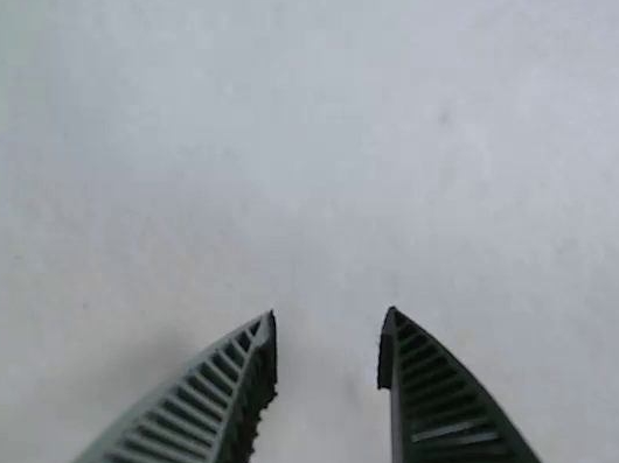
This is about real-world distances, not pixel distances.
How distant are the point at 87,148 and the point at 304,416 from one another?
97 millimetres

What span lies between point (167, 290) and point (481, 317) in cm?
8.9

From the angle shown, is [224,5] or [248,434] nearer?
[248,434]

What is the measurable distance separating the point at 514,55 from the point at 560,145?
0.101ft

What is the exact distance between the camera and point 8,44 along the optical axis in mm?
152

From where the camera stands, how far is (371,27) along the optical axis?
0.527 feet

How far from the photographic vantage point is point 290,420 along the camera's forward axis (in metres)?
0.144

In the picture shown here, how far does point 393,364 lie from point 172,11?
0.119 meters

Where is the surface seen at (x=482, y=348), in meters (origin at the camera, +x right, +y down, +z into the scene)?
(0.049, 0.033, 0.151)

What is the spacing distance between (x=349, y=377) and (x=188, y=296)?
0.050m

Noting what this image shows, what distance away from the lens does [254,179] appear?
0.152 metres

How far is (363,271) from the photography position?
151 millimetres

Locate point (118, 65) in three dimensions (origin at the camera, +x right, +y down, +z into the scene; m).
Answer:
(-0.055, -0.048, 0.154)

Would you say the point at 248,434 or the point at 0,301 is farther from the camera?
the point at 0,301

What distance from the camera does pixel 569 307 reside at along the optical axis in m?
0.154

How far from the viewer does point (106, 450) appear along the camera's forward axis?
0.081 meters

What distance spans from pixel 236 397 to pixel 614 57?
15.3cm

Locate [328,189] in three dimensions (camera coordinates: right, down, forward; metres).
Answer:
(0.006, -0.012, 0.153)

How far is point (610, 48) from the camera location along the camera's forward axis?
165 millimetres

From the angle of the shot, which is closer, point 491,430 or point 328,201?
point 491,430

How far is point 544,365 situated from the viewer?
0.496 ft
